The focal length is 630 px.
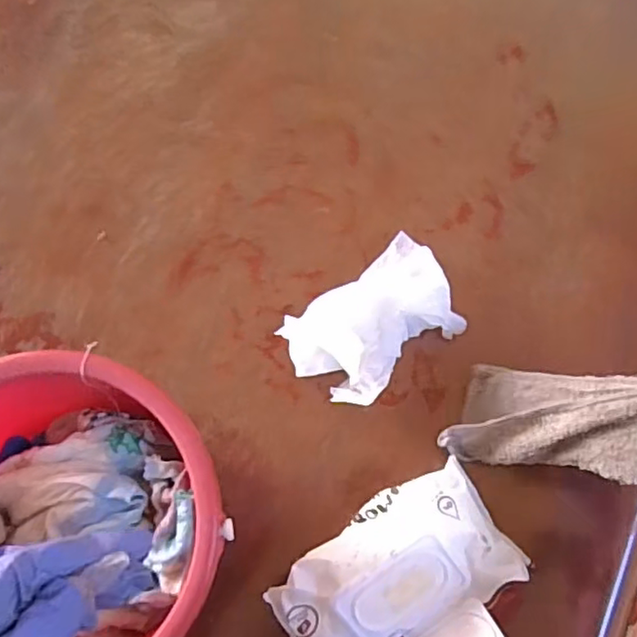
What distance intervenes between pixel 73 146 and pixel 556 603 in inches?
24.76

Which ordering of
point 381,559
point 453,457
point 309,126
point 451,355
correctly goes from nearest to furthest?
point 381,559 → point 453,457 → point 451,355 → point 309,126

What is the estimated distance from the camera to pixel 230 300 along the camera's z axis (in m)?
0.583

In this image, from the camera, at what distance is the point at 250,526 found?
1.808 feet

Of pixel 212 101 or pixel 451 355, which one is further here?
pixel 212 101

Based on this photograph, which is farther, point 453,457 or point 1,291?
point 1,291

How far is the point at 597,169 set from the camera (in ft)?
1.945

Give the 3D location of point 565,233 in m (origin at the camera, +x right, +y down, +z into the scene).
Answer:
(0.224, -0.074, 0.578)

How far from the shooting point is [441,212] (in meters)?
0.595

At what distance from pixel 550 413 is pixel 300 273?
0.256 metres

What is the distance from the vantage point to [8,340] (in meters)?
0.583

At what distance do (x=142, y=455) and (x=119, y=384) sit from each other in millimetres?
53

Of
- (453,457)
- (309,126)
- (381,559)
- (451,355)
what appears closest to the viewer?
(381,559)

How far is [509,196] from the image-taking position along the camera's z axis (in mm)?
593

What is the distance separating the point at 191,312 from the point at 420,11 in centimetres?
37.1

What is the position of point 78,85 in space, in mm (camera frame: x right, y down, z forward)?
(-231, -220, 637)

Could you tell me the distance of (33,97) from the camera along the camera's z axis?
24.87 inches

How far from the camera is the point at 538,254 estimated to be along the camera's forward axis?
576mm

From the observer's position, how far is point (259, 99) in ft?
2.067

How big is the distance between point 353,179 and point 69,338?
0.300 metres

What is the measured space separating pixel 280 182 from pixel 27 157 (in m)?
0.238

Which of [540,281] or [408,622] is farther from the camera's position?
[540,281]

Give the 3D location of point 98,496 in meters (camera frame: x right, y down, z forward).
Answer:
(-0.140, 0.115, 0.394)
